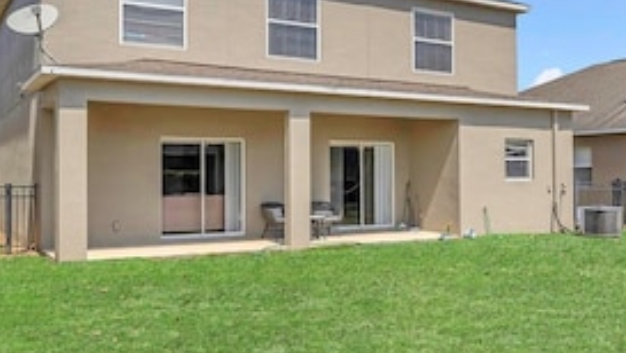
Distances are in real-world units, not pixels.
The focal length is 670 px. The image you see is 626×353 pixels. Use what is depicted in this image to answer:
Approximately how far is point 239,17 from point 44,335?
354 inches

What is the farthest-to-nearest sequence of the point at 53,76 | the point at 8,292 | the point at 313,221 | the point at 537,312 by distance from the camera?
the point at 313,221 → the point at 53,76 → the point at 8,292 → the point at 537,312

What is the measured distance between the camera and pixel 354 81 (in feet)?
48.5

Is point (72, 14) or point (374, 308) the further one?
point (72, 14)

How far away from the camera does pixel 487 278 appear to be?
956 cm

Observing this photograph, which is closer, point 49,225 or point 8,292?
point 8,292

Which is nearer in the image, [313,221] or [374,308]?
[374,308]

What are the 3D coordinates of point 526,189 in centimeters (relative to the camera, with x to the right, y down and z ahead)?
(520, 29, 1617)

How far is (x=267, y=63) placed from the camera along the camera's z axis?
14423mm

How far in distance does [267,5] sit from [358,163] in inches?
173

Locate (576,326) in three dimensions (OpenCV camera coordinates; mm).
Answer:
(2678, 1515, 6766)

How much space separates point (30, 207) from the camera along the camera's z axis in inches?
538

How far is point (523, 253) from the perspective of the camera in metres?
12.1

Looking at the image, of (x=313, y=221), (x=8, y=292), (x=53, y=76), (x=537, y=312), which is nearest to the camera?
(x=537, y=312)

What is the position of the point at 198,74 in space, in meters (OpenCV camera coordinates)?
(-2.12, -1.91, 12.40)

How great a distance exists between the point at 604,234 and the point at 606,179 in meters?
6.95

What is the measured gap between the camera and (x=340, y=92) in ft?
43.4

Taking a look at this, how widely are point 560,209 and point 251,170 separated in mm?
7972

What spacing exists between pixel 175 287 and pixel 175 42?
6190mm

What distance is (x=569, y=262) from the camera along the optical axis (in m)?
10.9

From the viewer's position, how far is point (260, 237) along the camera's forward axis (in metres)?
14.5

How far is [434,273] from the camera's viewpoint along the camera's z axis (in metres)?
9.96

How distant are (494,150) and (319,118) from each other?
4200 millimetres
